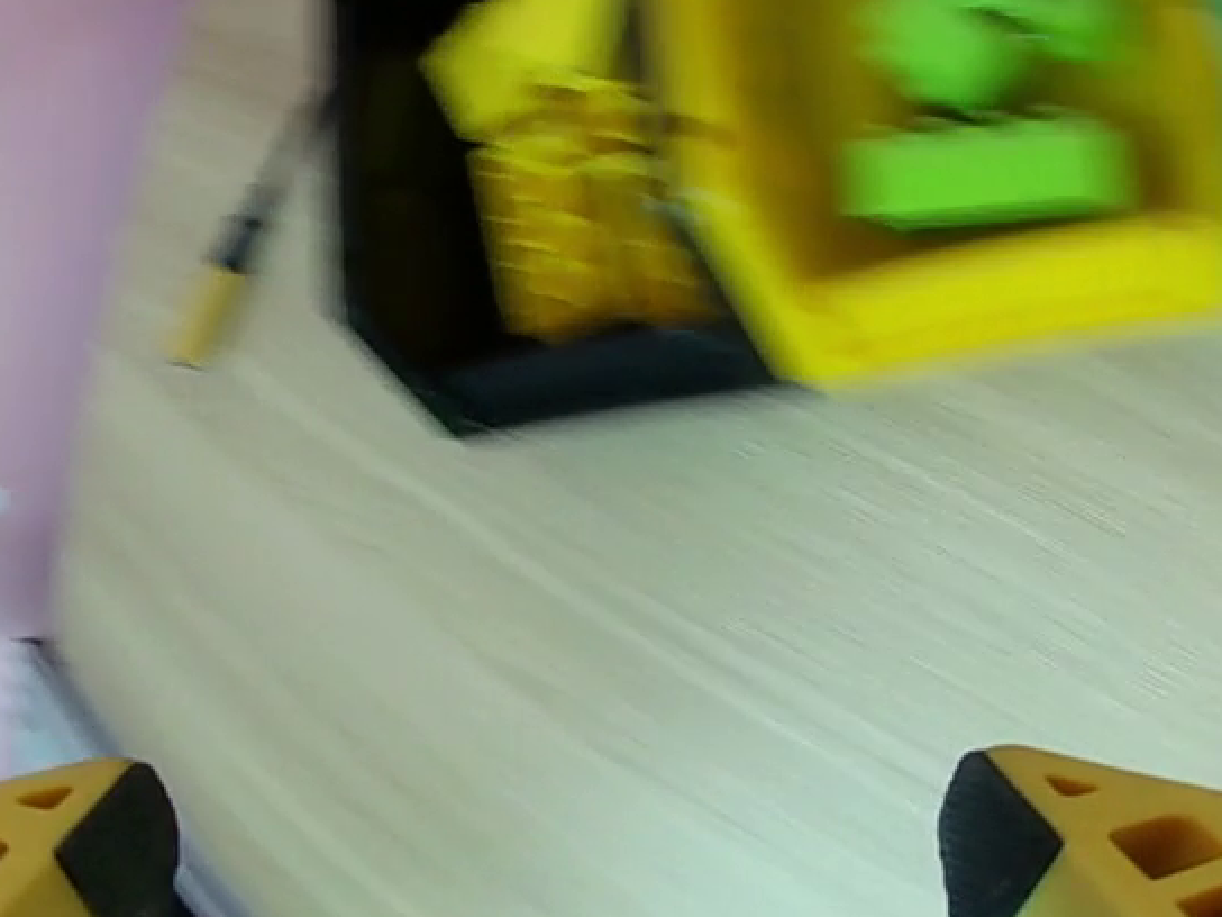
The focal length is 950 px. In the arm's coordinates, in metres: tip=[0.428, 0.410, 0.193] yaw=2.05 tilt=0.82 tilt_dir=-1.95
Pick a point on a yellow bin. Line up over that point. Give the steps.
Yellow bin: at (760, 70)
Spot straight below the gripper: (939, 590)
Error right in the image: about -0.027 m
Error up in the image: about 0.131 m
Image right, in the arm's axes = (cos(yaw), sin(yaw)) = (cos(2.05), sin(2.05)) = (-0.461, 0.887)
Image up, in the arm's axes = (-sin(yaw), cos(yaw)) = (-0.887, -0.461)
Move = error right * image right + error up * image up = -0.027 * (-0.461, 0.887) + 0.131 * (-0.887, -0.461) = (-0.104, -0.084) m
New position = tip + move = (0.428, 0.410) + (-0.104, -0.084) = (0.324, 0.326) m
Length of the move = sqrt((-0.104)^2 + (-0.084)^2) = 0.134 m
Lined up before moving (within 0.02 m)? 0.134 >= 0.02, so no
